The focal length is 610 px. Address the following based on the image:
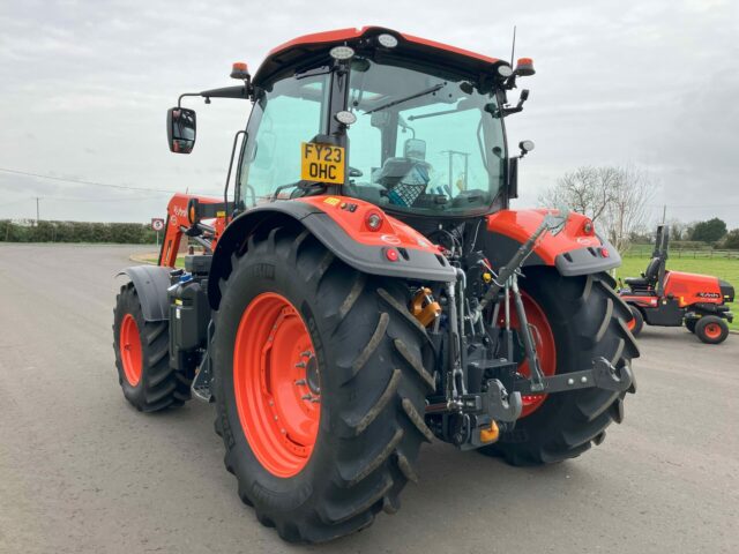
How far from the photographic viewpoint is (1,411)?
499 centimetres

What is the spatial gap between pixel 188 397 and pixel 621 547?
132 inches

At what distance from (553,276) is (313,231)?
1688 millimetres

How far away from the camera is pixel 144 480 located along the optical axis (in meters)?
3.70

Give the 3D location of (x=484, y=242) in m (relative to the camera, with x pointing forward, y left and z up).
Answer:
(3.82, -0.72, 0.21)

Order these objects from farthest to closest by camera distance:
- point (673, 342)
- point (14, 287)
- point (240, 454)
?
1. point (14, 287)
2. point (673, 342)
3. point (240, 454)

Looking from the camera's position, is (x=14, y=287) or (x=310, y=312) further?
(x=14, y=287)

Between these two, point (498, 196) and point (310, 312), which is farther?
point (498, 196)

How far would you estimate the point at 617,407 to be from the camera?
3.62 m

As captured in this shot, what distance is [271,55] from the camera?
12.6ft

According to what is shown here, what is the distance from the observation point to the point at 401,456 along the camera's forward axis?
2.65m

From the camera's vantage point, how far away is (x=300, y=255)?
2953mm

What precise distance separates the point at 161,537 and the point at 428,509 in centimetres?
140

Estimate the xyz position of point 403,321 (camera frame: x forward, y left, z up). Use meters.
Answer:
(2.76, -0.15, -0.20)

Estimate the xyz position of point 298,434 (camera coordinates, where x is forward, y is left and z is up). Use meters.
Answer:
(3.40, 0.40, -0.88)

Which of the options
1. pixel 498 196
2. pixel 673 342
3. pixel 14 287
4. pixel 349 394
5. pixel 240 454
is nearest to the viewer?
pixel 349 394

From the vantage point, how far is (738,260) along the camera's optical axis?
44.3 metres

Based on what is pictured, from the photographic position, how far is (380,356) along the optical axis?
264cm

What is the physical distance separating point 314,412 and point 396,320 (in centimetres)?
92

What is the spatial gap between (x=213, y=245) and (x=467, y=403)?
2890 mm

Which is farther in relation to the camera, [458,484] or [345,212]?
[458,484]

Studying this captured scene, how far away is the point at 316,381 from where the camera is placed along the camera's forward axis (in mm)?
3227

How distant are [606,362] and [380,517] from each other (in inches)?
57.4
